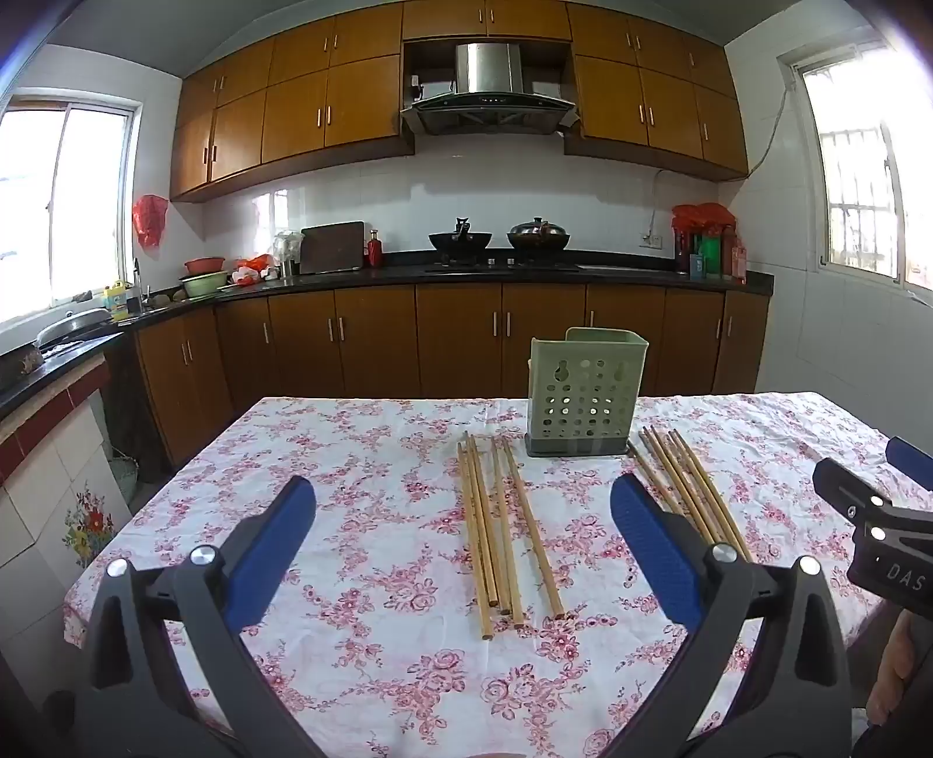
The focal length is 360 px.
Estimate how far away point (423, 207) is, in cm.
192.4
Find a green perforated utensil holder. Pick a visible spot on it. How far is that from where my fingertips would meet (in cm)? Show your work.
Where the fingertips would meet: at (463, 474), depth: about 13.1 cm
Green perforated utensil holder: at (583, 392), depth: about 38.8 cm
Forward = object depth - fingertip depth = 38.8 - 13.1 = 25.7 cm
Right of the fingertips: about 13.4 cm
Down from the fingertips: about -2.1 cm
Distance = sqrt(forward^2 + right^2 + down^2) = sqrt(25.7^2 + 13.4^2 + (-2.1)^2) = 29.1 cm
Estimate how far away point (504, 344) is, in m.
1.607
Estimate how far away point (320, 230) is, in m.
1.927
